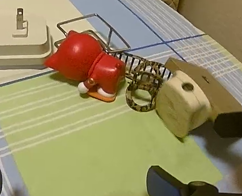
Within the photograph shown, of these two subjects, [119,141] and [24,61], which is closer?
[119,141]

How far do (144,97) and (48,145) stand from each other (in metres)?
0.105

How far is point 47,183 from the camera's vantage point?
18.5cm

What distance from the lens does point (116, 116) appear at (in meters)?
0.245

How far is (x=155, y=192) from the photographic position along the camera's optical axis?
130 millimetres

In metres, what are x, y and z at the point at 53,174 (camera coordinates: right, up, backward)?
(-0.049, -0.056, -0.192)

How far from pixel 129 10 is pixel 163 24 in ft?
0.177

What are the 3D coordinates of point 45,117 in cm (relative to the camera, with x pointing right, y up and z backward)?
(-6.3, -1.7, -22.6)

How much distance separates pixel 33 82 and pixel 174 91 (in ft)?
0.428

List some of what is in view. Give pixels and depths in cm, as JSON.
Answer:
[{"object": "checked tablecloth", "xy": [45, 134], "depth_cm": 21.5}, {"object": "cream block", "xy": [183, 104], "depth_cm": 21.8}]

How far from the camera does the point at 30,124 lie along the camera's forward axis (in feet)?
0.714

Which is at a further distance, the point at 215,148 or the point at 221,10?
the point at 221,10

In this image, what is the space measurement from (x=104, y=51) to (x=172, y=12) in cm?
20.8

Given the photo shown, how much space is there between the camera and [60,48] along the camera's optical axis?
243 mm

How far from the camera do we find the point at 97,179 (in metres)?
0.197

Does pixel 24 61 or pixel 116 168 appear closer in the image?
pixel 116 168

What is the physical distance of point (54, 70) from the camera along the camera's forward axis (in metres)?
0.269

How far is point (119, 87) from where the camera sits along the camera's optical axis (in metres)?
0.271
